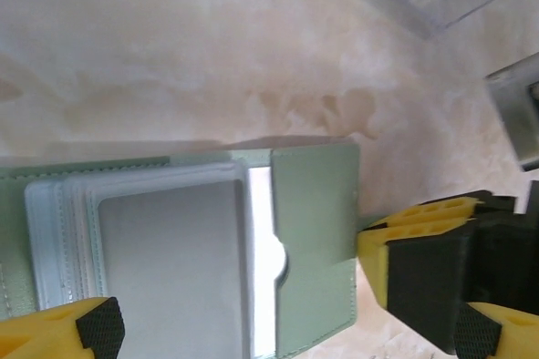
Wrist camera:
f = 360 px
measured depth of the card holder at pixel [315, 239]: 7.2 inches
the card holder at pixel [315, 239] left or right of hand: right
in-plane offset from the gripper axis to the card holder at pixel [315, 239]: 0.5 inches right, 1.3 inches down
